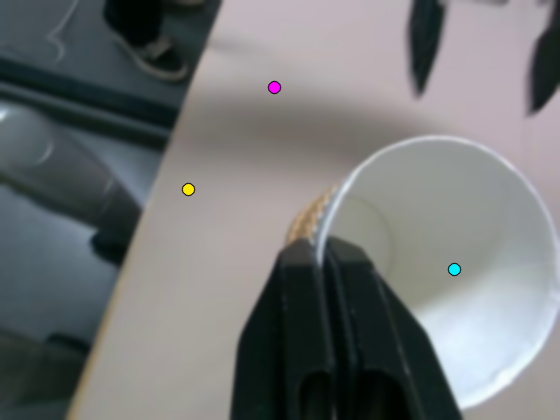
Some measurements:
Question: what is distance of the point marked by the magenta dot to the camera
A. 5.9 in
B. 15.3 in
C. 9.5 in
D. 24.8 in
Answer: B. 15.3 in

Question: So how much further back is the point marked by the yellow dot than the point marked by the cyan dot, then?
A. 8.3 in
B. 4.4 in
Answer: A. 8.3 in

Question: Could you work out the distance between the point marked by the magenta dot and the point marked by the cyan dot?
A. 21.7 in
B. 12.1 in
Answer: B. 12.1 in

